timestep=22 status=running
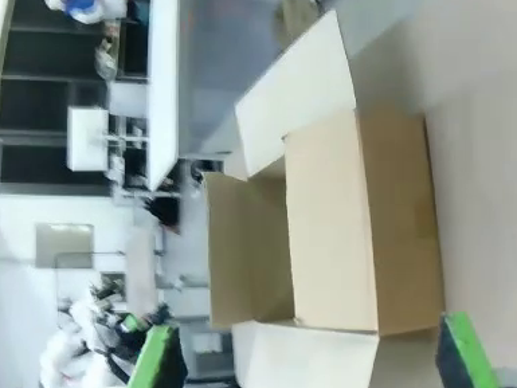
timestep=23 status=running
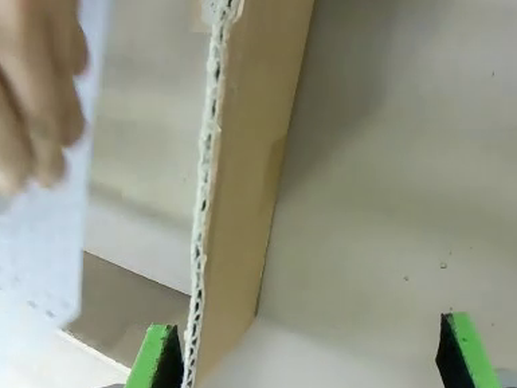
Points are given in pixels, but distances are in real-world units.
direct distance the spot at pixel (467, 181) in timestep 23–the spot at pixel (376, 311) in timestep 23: 0.1 metres
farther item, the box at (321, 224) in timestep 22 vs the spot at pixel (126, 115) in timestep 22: the spot at pixel (126, 115) in timestep 22
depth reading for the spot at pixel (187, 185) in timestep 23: 0.3 metres
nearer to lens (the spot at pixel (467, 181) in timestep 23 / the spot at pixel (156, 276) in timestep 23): the spot at pixel (467, 181) in timestep 23
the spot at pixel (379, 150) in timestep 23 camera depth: 0.3 metres
